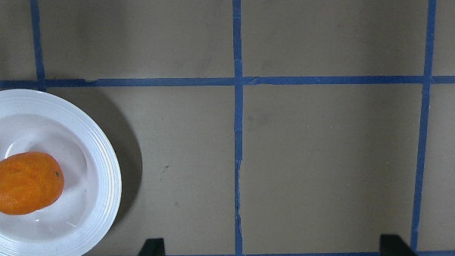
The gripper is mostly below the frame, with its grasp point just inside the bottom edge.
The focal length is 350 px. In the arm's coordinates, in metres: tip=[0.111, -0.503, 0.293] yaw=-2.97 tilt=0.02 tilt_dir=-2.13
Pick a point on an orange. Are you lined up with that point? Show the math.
Orange: pixel (31, 176)
Spot straight below the gripper: (250, 140)
Error right in the image ~ -0.250 m
Error up in the image ~ -0.026 m
Image right, in the arm's axes = (cos(yaw), sin(yaw)) = (cos(-2.97), sin(-2.97)) = (-0.985, -0.171)
Image up, in the arm's axes = (-sin(yaw), cos(yaw)) = (0.171, -0.985)
Move = error right * image right + error up * image up = -0.250 * (-0.985, -0.171) + (-0.026) * (0.171, -0.985) = (0.242, 0.068) m
Target = tip + move = (0.111, -0.503) + (0.242, 0.068) = (0.353, -0.435) m
Length of the move = sqrt(0.242**2 + 0.068**2) = 0.251 m
Lined up (within 0.02 m)? 0.251 >= 0.02, so no
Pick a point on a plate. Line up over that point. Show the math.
Plate: pixel (39, 121)
Spot straight below the gripper: (250, 140)
Error right in the image ~ -0.255 m
Error up in the image ~ 0.032 m
Image right, in the arm's axes = (cos(yaw), sin(yaw)) = (cos(-2.97), sin(-2.97)) = (-0.985, -0.171)
Image up, in the arm's axes = (-sin(yaw), cos(yaw)) = (0.171, -0.985)
Move = error right * image right + error up * image up = -0.255 * (-0.985, -0.171) + 0.032 * (0.171, -0.985) = (0.257, 0.012) m
Target = tip + move = (0.111, -0.503) + (0.257, 0.012) = (0.368, -0.491) m
Length of the move = sqrt(0.257**2 + 0.012**2) = 0.257 m
Already lined up (within 0.02 m)? 0.257 >= 0.02, so no
